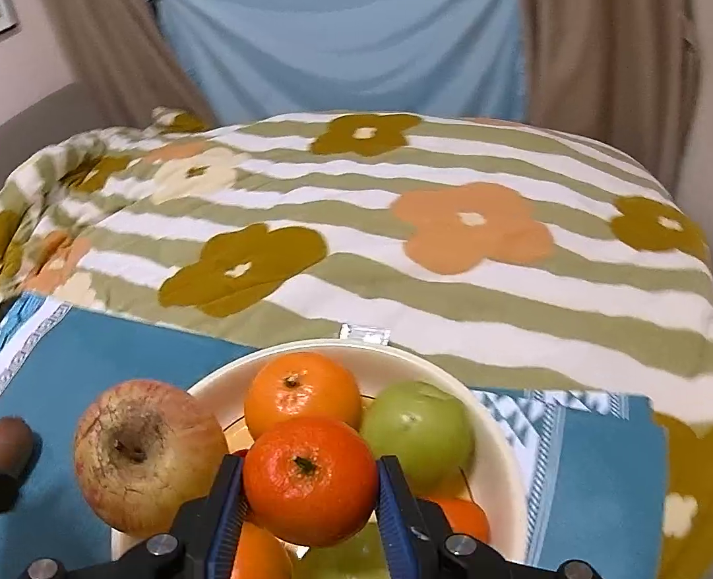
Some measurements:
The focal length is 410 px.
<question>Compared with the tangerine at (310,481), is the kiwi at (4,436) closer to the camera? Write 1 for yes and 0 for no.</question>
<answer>0</answer>
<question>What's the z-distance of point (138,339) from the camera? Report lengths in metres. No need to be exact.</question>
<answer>approx. 0.31 metres</answer>
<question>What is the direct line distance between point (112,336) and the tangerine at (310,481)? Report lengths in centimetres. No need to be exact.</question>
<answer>approx. 30 centimetres</answer>
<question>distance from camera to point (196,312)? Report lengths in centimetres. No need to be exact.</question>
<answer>approx. 59 centimetres</answer>
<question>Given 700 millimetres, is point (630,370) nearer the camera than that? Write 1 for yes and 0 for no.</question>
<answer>1</answer>
